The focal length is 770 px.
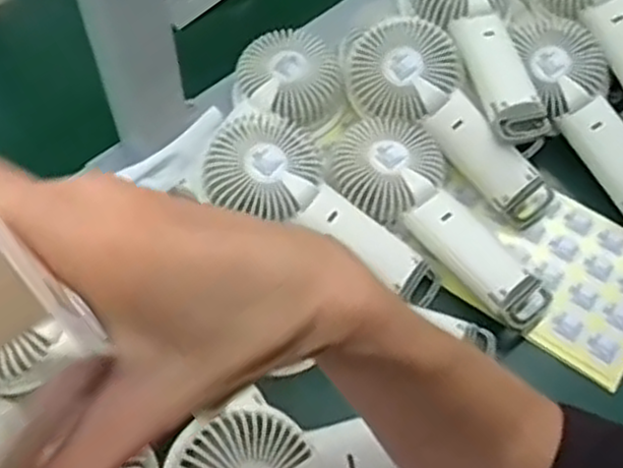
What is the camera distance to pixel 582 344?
0.520 meters

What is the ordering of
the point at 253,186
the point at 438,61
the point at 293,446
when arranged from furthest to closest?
the point at 438,61
the point at 253,186
the point at 293,446

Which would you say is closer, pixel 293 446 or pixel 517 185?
pixel 293 446

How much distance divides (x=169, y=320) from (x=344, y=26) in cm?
45.2

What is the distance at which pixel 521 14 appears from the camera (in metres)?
0.619

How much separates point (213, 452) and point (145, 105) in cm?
24.3

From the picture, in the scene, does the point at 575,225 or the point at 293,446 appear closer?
the point at 293,446

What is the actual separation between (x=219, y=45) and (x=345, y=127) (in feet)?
0.536

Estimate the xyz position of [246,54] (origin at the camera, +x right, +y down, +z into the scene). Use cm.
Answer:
(-5.0, -13.9, 58.0)

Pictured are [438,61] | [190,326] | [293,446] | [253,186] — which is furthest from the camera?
[438,61]

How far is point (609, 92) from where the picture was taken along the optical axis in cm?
58.5

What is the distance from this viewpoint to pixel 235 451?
17.13 inches

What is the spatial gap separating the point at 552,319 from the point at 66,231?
0.391 metres

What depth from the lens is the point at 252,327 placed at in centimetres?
24.4

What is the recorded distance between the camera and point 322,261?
10.58 inches

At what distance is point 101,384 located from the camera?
22.5 cm

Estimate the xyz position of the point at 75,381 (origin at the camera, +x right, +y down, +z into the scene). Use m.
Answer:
(-0.066, 0.040, 0.220)

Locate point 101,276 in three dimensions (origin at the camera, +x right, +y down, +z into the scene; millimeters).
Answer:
(-60, 11, 220)

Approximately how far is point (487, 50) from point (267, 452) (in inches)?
12.54

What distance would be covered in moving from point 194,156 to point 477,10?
0.785ft

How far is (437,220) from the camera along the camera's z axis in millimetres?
528

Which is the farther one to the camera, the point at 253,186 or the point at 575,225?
the point at 575,225

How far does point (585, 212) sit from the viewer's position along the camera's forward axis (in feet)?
1.844
